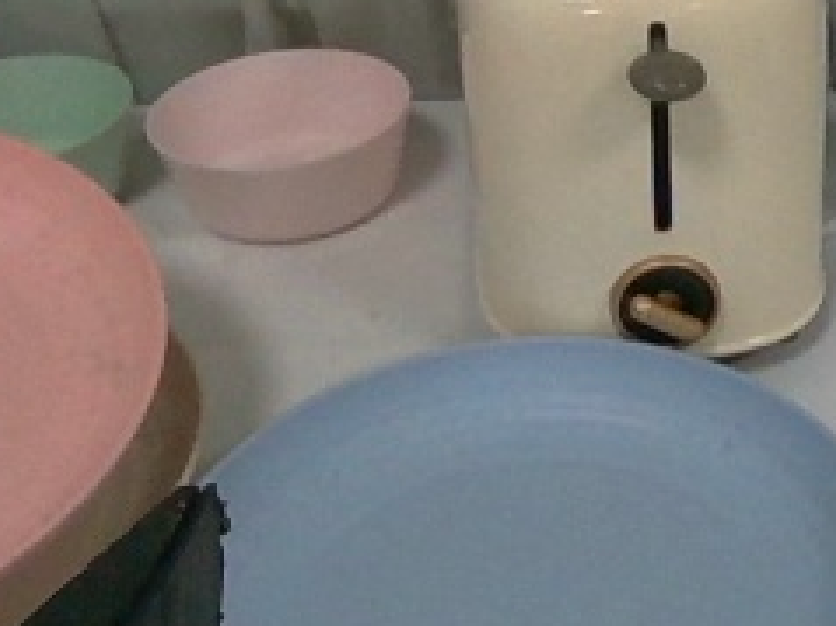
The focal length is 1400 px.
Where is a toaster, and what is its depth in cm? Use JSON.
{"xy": [641, 61], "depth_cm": 44.6}
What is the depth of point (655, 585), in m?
0.430
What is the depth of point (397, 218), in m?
0.631
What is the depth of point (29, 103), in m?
0.677
